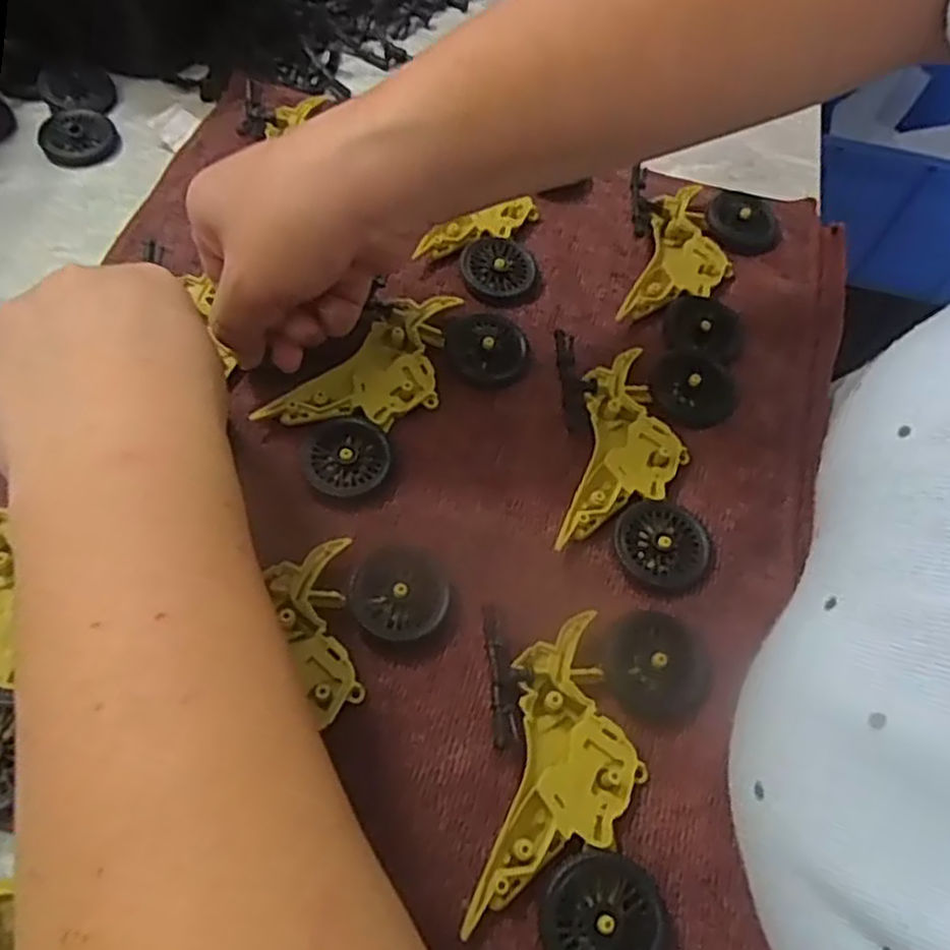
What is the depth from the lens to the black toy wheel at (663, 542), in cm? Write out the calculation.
Edges: (612, 546), (714, 546)
Actual size across the view ≈ 4.0 cm
Apparent size = 714 − 612 = 102 px
Focal length ≈ 760 px
Distance from the camera = focal length × actual size ÷ apparent size = 760 × 4.0 ÷ 102 = 29.8 cm
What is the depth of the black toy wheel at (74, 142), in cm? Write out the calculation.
Edges: (37, 138), (120, 138)
Actual size across the view ≈ 4.5 cm
Apparent size = 120 − 37 = 83 px
Distance from the camera = focal length × actual size ÷ apparent size = 760 × 4.5 ÷ 83 = 41.2 cm
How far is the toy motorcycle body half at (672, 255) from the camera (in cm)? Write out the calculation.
Edges: (616, 315), (732, 269)
Actual size across the view ≈ 6.3 cm
Apparent size = √((732 − 616)² + (315 − 269)²) = 125 px
Distance from the camera = focal length × actual size ÷ apparent size = 760 × 6.3 ÷ 125 = 38.3 cm
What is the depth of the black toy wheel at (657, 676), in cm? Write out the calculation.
Edges: (658, 611), (658, 728)
Actual size across the view ≈ 4.2 cm
Apparent size = 728 − 611 = 117 px
Distance from the camera = focal length × actual size ÷ apparent size = 760 × 4.2 ÷ 117 = 27.3 cm
